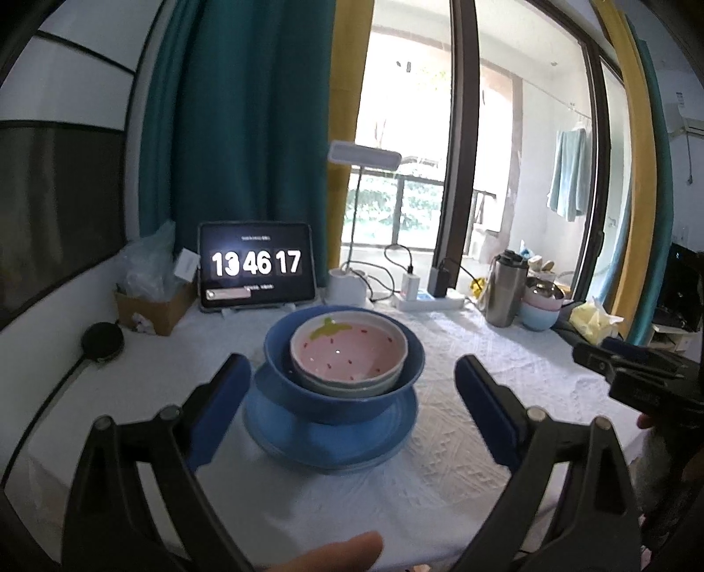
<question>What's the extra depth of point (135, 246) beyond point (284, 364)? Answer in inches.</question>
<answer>approximately 3.6 inches</answer>
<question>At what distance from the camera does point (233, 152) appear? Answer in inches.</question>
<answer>approximately 19.0 inches</answer>
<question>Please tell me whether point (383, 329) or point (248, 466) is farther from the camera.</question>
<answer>point (383, 329)</answer>
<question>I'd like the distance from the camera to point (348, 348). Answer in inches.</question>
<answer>approximately 12.3 inches</answer>
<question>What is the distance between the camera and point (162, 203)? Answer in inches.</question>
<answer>approximately 19.0 inches</answer>
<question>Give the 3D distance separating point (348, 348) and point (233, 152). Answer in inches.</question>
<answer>approximately 18.1 inches</answer>
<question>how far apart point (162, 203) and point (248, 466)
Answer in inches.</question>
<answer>approximately 21.9 inches</answer>
